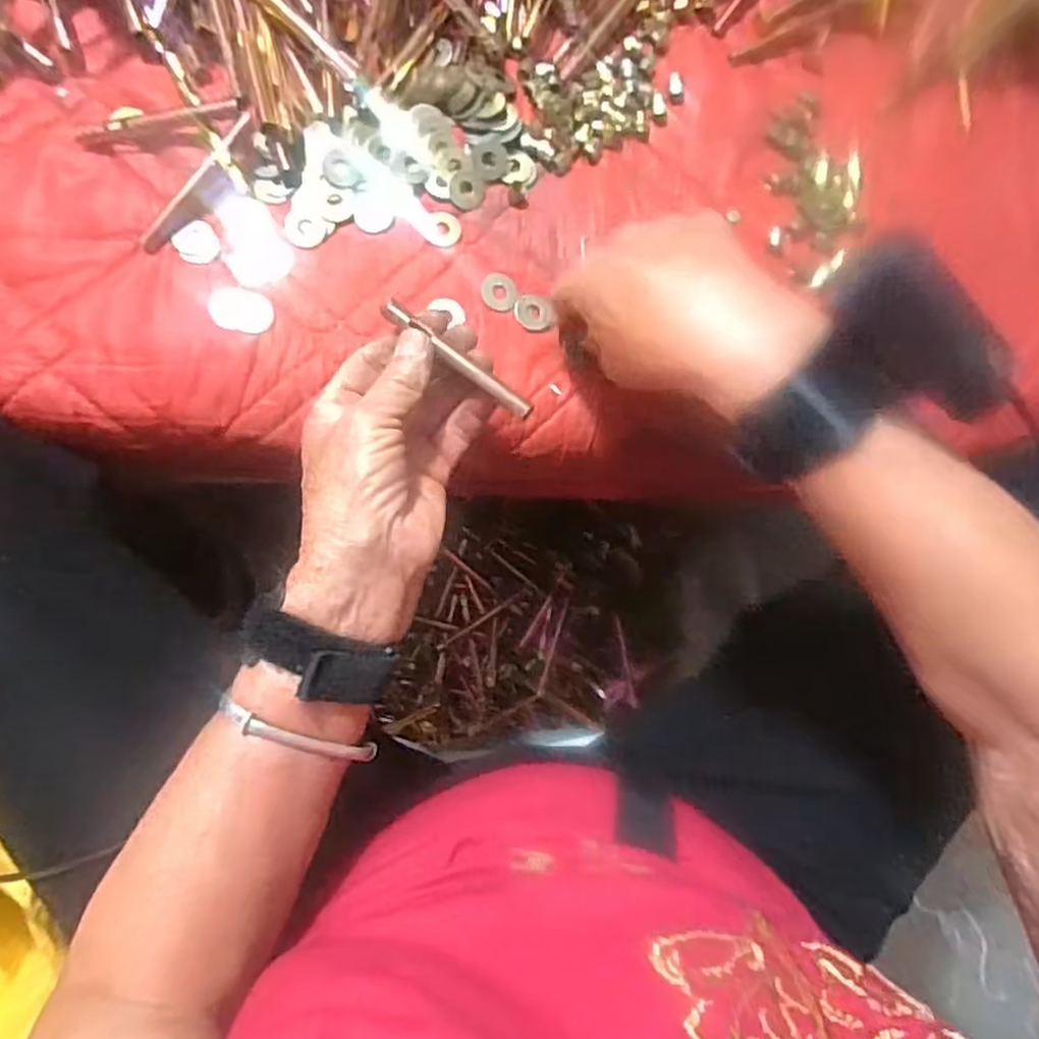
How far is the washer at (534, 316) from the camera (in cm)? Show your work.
Edge pixels: (513, 313), (554, 313)
Actual size ≈ 2.4 cm
Size in pixels = 554 - 513 = 41 px
Focal length ≈ 730 px
Distance from the camera = focal length · actual size / size in pixels = 730 · 2.4 / 41 = 42.7 cm
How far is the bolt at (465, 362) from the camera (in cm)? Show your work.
Edge pixels: (384, 305), (529, 415)
Actual size ≈ 8.8 cm
Size in pixels = √((529 - 384)² + (415 - 305)²) = 182 px
Distance from the camera = focal length · actual size / size in pixels = 730 · 8.8 / 182 = 35.3 cm
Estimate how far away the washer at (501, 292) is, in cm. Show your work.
Edge pixels: (499, 273), (499, 312)
Actual size ≈ 2.3 cm
Size in pixels = 312 - 273 = 39 px
Distance from the camera = focal length · actual size / size in pixels = 730 · 2.3 / 39 = 43.1 cm
